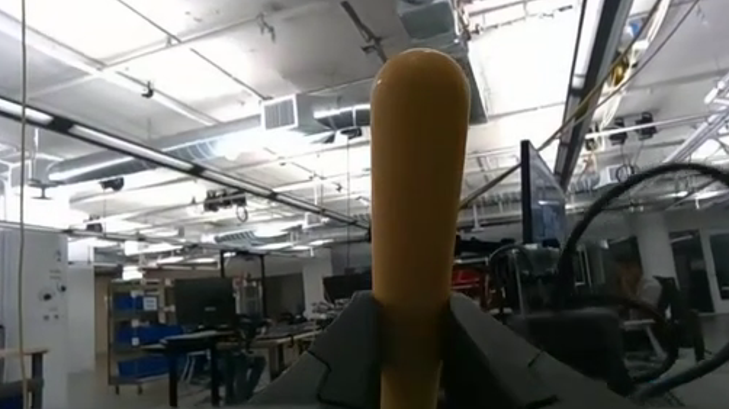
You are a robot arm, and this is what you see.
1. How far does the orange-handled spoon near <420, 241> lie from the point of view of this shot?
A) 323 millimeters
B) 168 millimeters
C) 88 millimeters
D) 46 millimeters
C) 88 millimeters
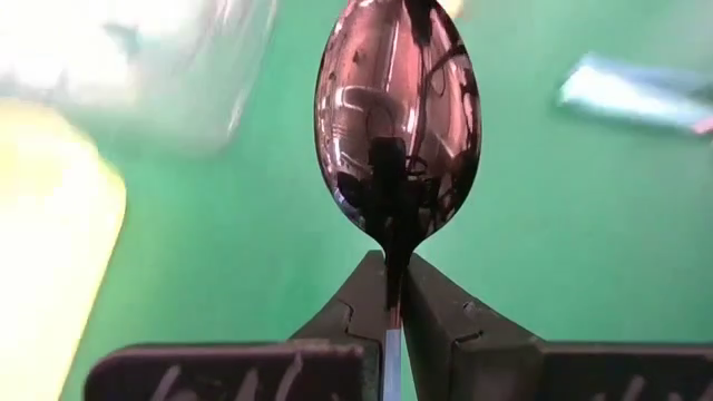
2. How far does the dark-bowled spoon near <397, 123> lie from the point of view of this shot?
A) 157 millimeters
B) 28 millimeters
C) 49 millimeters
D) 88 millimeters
D) 88 millimeters
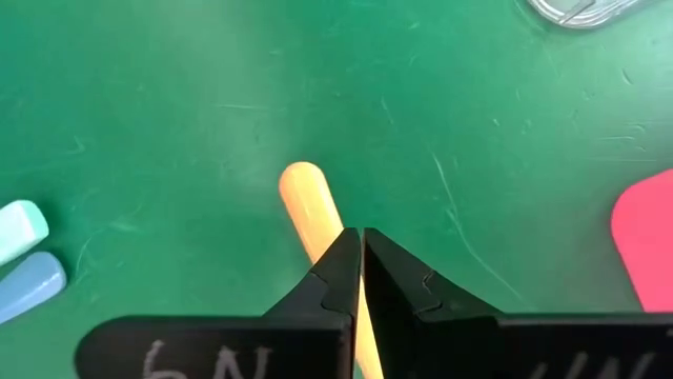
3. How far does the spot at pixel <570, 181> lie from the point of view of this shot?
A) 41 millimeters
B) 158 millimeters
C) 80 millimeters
B) 158 millimeters
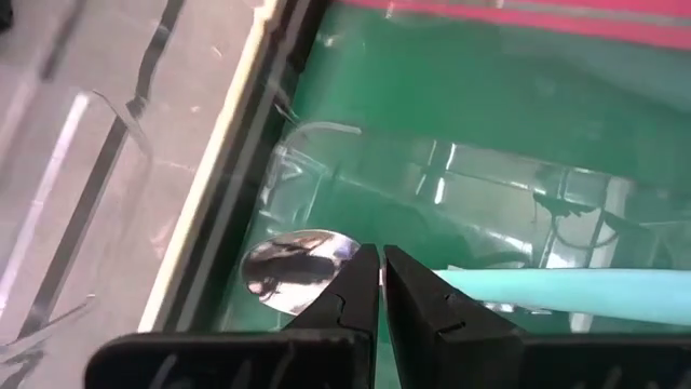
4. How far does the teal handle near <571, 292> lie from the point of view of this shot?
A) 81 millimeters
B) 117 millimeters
B) 117 millimeters
